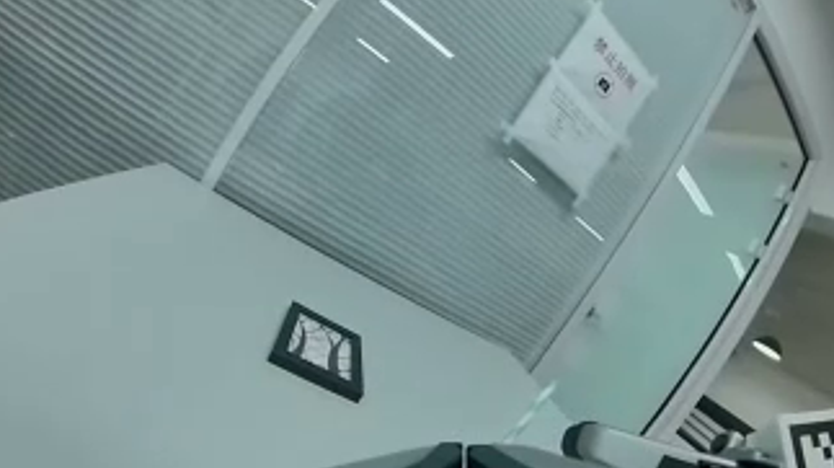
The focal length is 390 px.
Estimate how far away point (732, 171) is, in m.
1.536
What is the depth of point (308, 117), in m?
0.831
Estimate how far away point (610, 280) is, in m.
1.280
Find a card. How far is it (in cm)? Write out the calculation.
Location: (316, 350)
Endpoints: (280, 330), (363, 371)
Apparent size = √((363 − 280)² + (371 − 330)²) = 93 px
Actual size ≈ 11.4 cm
Depth = focal length × actual size ÷ apparent size = 390 × 11.4 ÷ 93 = 47.8 cm
